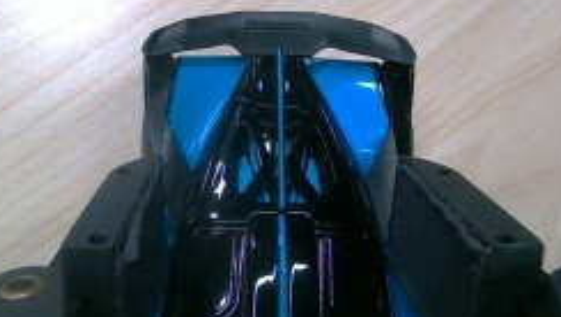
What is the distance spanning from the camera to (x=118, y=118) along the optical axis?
0.15m

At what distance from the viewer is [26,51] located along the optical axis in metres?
0.16

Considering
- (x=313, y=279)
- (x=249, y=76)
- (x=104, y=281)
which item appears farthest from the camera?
(x=249, y=76)

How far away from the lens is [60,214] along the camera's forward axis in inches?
5.18

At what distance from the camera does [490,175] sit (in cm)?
15.3

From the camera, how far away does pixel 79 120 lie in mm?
149

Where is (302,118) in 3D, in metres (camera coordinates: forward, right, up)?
(0.105, 0.004, 0.008)

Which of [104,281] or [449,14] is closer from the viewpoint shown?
[104,281]

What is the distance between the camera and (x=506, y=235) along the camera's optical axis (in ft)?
0.23

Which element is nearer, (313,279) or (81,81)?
(313,279)

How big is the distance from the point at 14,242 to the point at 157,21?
90mm

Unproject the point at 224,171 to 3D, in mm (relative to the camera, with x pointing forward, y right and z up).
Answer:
(98, -11, -3)

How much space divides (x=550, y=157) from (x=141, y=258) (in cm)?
13.4

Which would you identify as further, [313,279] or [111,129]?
[111,129]

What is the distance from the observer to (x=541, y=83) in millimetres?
175

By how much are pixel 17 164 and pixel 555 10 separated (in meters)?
0.20

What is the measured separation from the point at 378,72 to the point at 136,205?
0.07m

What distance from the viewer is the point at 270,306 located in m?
0.08

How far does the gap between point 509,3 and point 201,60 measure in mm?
136

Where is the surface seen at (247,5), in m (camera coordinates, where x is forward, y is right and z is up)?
(0.183, -0.013, 0.056)

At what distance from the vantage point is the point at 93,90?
155mm

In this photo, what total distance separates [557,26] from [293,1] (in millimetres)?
96

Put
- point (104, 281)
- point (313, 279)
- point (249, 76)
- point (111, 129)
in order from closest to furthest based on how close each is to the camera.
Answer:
point (104, 281)
point (313, 279)
point (249, 76)
point (111, 129)
